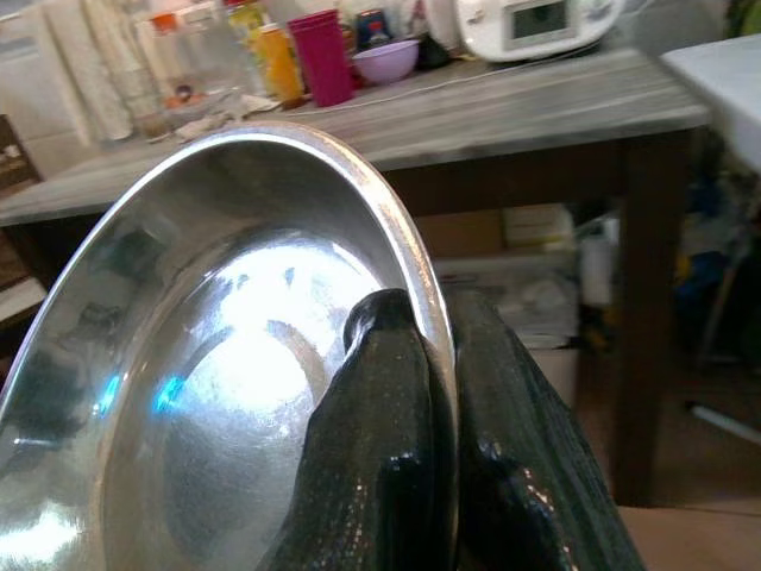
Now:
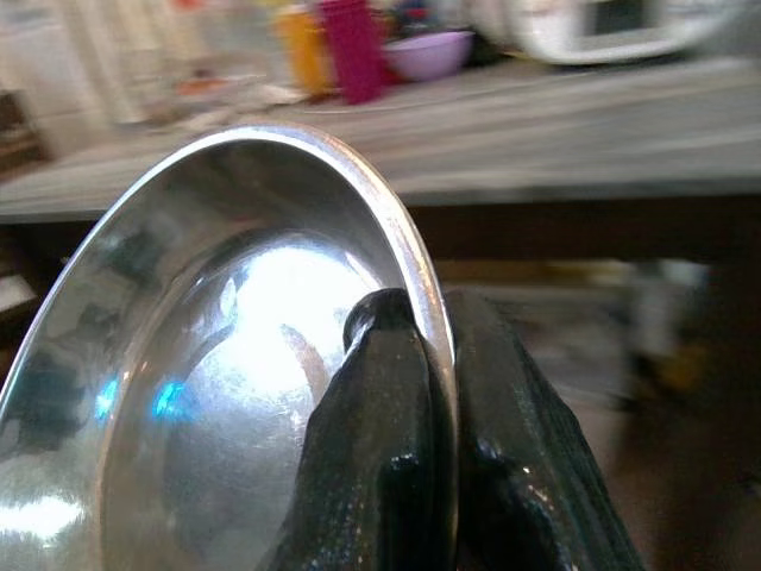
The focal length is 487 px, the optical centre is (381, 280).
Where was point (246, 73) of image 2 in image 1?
[225, 86]
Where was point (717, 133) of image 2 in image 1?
[607, 101]
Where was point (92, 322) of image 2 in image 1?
moved
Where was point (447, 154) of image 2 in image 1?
[408, 133]
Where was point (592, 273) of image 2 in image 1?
[545, 242]
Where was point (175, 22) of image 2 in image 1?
[155, 44]
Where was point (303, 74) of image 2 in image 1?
[279, 83]
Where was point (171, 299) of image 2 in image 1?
moved
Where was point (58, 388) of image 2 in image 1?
moved
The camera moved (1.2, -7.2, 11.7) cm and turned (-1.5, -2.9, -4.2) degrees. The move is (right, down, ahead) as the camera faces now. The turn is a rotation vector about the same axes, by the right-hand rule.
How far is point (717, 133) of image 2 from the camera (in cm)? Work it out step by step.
Same point in image 1: (607, 101)
Lens distortion: small
Without the rotation = (607, 101) rotated by (1.5, 2.9, 4.2) degrees = (654, 100)
Shift in x = 654 - 717 = -63 px
Pixels from centre = 654 - 381 = 273 px
Depth = (focal length * move right - pixels from centre * move ahead) / shift = (487 * 1.2 - 273 * 11.7) / (-63) = (584.4 - 3194.1) / (-63) = -2609.7 / (-63) = 41.4 cm
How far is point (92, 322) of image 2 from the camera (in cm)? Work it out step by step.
Same point in image 1: it moved, so can't triangulate
Depth ≈ 16.4 cm
